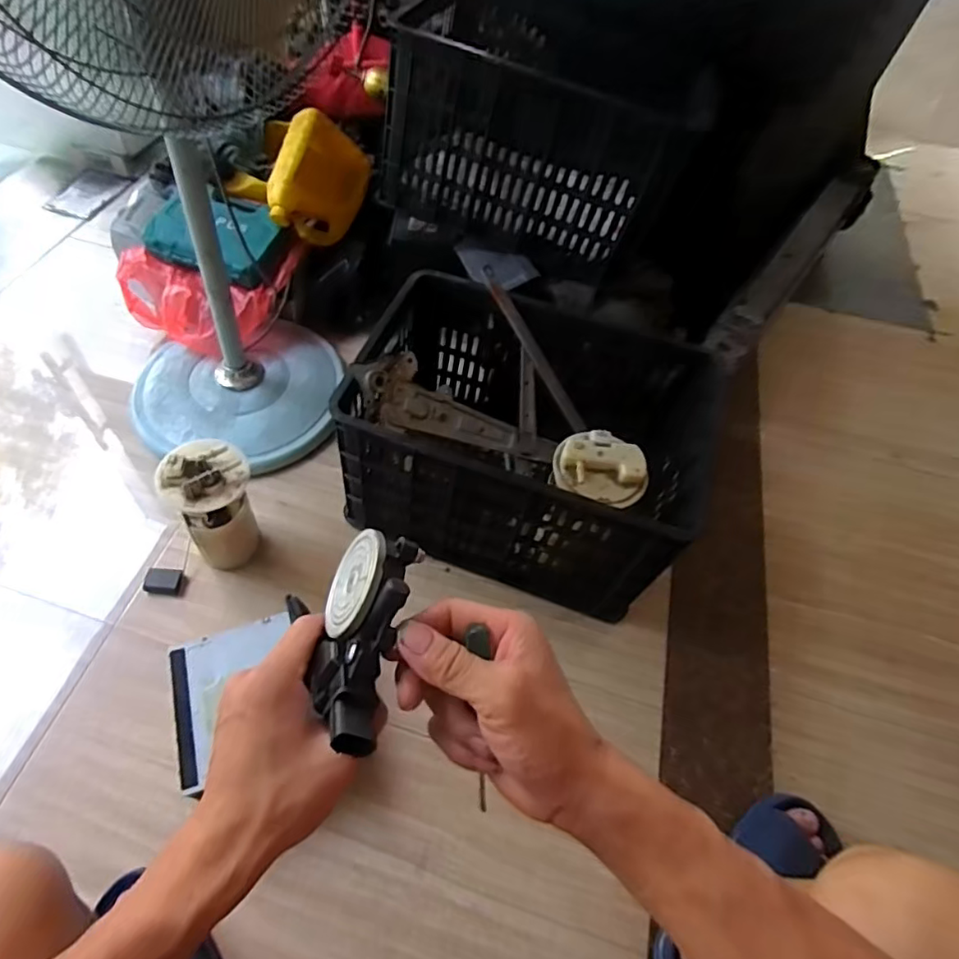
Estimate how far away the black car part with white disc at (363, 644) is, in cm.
32.0
